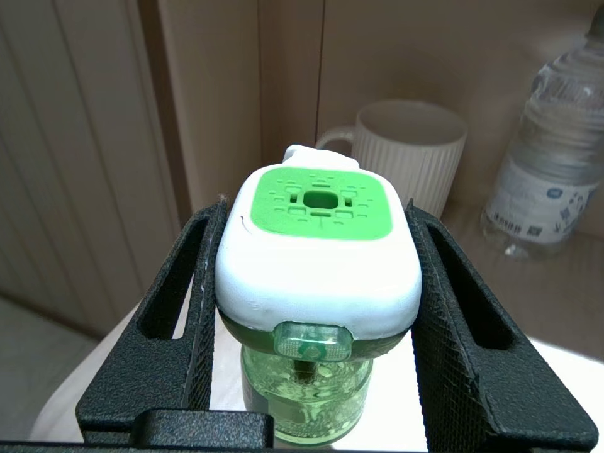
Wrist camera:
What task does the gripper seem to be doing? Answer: It seems to be picking up or moving a small white and green device with a bottle of liquid attached.
Is the spot at column 598, row 402 or point column 218, row 47 the nearer one? Answer: The spot at column 598, row 402.
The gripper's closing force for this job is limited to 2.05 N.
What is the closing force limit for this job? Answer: The closing force limit is 2.05 N.
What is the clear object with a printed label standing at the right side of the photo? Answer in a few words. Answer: A plastic bottle
How far away does the ribbed white mug at column 409, row 151 sit from the point where this was shot in centimetres? Answer: 32.3 centimeters.
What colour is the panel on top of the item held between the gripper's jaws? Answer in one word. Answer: Green
